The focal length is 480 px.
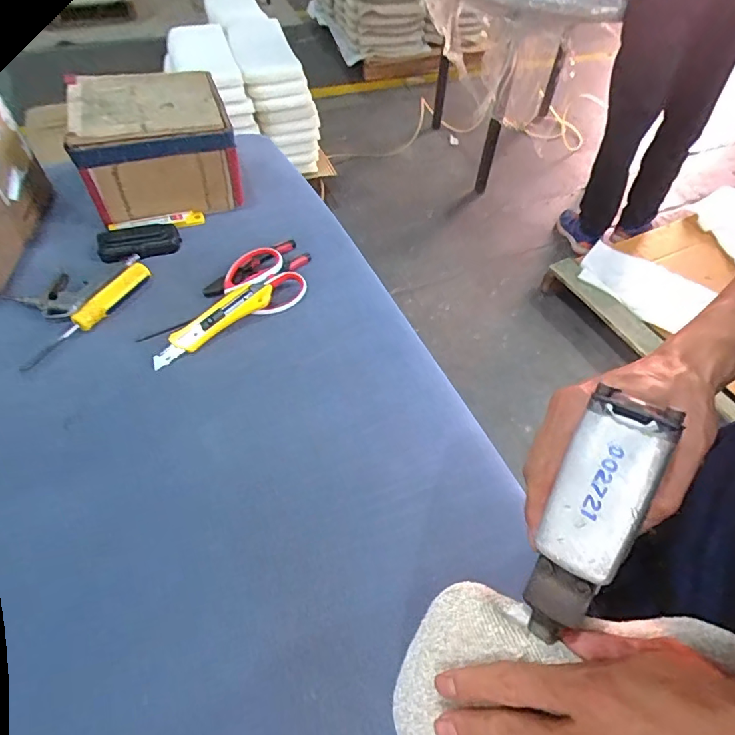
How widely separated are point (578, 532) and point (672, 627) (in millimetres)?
100

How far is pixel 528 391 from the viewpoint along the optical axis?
1.524 m

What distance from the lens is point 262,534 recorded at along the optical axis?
1.490 ft

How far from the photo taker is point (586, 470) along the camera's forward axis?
235 mm

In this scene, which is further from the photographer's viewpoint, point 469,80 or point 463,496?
point 469,80

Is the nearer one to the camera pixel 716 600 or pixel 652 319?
pixel 716 600

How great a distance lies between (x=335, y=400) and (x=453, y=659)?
12.60 inches

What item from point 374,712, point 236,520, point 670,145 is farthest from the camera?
point 670,145

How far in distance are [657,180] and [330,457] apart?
5.907ft

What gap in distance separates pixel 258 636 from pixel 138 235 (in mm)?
554

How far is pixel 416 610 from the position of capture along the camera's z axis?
0.431 meters

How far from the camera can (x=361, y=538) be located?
46.5 cm

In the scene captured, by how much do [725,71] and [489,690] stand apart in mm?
1871

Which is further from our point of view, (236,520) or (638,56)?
(638,56)

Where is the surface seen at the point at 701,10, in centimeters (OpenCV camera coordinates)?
(91.5, -97.7, 131.5)

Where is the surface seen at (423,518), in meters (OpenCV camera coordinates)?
(0.056, 0.152, 0.482)

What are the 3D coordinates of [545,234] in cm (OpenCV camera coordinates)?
(79.1, -59.3, 213.2)

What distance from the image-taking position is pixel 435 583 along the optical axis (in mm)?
448

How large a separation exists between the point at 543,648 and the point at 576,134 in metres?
2.667

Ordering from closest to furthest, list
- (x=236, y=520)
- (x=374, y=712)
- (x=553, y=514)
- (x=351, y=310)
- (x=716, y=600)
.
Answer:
(x=553, y=514), (x=716, y=600), (x=374, y=712), (x=236, y=520), (x=351, y=310)

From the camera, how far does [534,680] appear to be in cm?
24.1

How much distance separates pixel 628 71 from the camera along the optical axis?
4.847 ft

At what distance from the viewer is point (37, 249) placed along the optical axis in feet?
2.215
